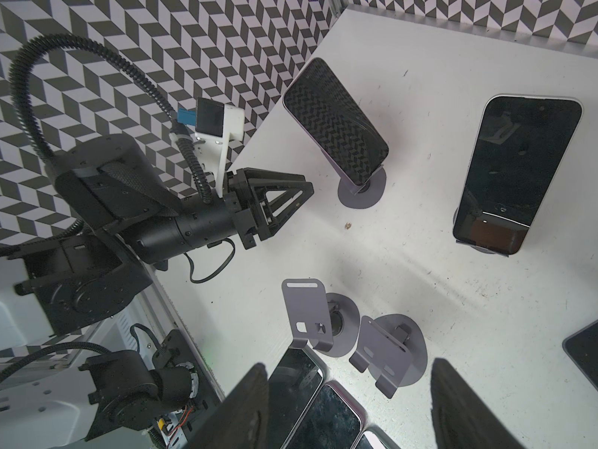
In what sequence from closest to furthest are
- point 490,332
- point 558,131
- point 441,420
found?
point 441,420, point 558,131, point 490,332

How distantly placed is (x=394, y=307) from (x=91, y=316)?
1.078 ft

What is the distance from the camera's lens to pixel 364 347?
0.260 meters

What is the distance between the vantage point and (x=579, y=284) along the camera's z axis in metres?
0.240

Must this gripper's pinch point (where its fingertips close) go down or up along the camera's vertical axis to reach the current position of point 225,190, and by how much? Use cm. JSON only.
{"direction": "up", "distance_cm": 8.7}

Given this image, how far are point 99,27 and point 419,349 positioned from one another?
61.4 cm

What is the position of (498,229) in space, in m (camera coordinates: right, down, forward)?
(0.211, 0.004, 0.241)

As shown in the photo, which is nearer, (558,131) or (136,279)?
(558,131)

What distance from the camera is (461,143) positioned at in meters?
0.358

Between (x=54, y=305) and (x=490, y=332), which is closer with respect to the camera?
(x=54, y=305)

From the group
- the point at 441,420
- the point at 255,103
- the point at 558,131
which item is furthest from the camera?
the point at 255,103

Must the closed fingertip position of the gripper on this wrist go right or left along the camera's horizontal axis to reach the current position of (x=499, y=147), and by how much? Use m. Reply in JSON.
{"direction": "right", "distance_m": 0.174}

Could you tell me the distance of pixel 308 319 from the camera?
0.981ft

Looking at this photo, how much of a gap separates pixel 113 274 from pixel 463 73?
544mm

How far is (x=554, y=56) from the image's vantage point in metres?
0.335

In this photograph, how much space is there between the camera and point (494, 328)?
0.265 m

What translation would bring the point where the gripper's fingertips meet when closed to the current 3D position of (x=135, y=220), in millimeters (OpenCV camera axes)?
(-158, -56, 155)

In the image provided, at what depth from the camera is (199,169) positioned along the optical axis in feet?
0.851

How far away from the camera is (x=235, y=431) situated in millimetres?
62

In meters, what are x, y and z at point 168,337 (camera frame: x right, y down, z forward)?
(-0.238, 0.197, 0.494)

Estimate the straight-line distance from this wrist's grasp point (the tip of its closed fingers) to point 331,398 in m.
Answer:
0.285

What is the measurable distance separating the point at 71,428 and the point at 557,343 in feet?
1.847

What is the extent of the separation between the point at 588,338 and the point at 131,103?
27.62 inches

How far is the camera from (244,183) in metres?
0.286

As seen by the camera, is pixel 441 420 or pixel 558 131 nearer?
pixel 441 420

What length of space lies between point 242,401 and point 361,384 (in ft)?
1.001

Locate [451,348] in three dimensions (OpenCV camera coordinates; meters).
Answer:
(0.186, 0.141, 0.279)
